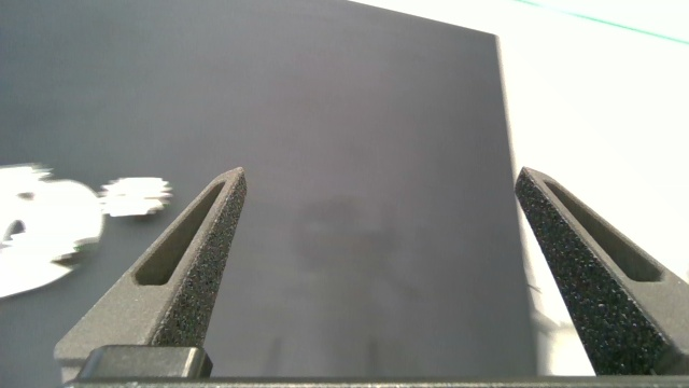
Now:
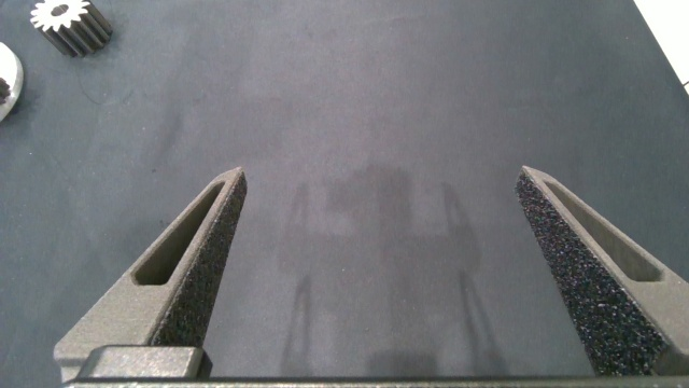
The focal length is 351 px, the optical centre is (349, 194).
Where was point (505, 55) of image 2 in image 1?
[430, 312]
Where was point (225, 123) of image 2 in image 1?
[225, 320]
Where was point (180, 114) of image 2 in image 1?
hidden
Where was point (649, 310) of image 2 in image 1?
on the gripper
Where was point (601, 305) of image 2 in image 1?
on the gripper
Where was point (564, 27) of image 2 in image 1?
[475, 298]
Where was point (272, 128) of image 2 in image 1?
[258, 334]
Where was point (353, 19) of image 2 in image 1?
[337, 249]
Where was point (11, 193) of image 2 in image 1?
[49, 343]
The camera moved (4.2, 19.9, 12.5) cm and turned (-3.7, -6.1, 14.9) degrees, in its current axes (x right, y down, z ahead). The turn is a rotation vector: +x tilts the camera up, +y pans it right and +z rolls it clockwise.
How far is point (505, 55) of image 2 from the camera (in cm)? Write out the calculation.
Same point in image 1: (430, 312)
Lens distortion: small
With the camera's turn undone = (430, 312) rotated by (3.7, 6.1, -14.9) degrees = (494, 261)
Parallax in y = 261 - 55 = 206 px
Pixels from centre = 261 - 194 = 67 px
Depth = (focal length * move down - pixels from centre * move ahead) / parallax = (351 * 19.9 - 67 * 12.5) / 206 = (6984.9 - 837.5) / 206 = 6147.4 / 206 = 29.8 cm
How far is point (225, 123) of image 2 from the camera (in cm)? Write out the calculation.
Same point in image 1: (225, 320)
Lens distortion: small
With the camera's turn undone = (225, 320) rotated by (3.7, 6.1, -14.9) degrees = (299, 314)
Parallax in y = 314 - 123 = 191 px
Pixels from centre = 314 - 194 = 120 px
Depth = (focal length * move down - pixels from centre * move ahead) / parallax = (351 * 19.9 - 120 * 12.5) / 191 = (6984.9 - 1500) / 191 = 5484.9 / 191 = 28.7 cm
